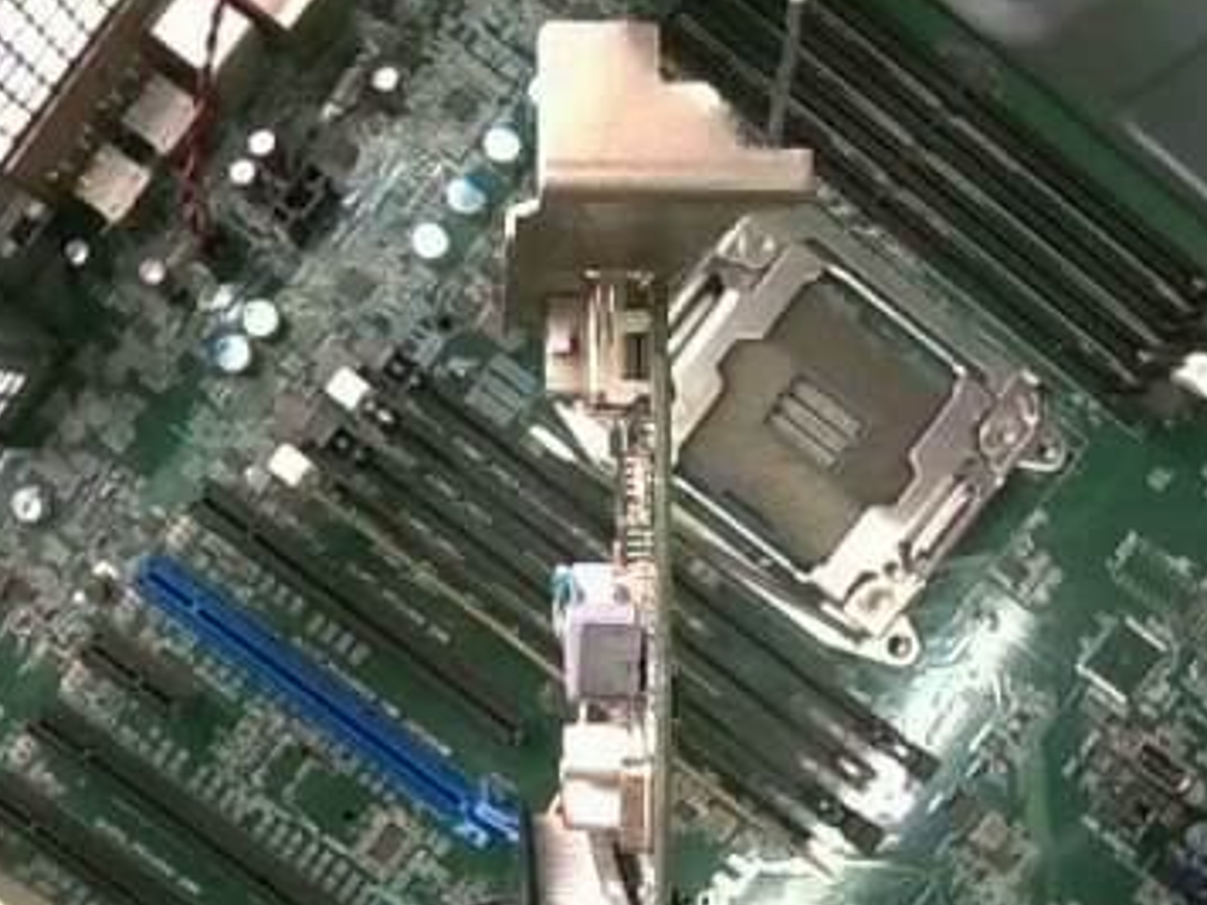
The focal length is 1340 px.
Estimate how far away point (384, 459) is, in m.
0.295
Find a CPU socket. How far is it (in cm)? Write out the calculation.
Pixel: (852, 421)
Opposite edges: (737, 548), (930, 299)
Span in the image = √((930 − 737)² + (548 − 299)²) = 315 px
Actual span ≈ 7.2 cm
Distance from the camera = focal length × actual span ÷ span in the image = 1340 × 7.2 ÷ 315 = 30.6 cm
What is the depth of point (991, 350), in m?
0.302
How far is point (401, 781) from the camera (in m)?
0.304
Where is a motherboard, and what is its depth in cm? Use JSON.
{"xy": [167, 767], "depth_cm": 30.3}
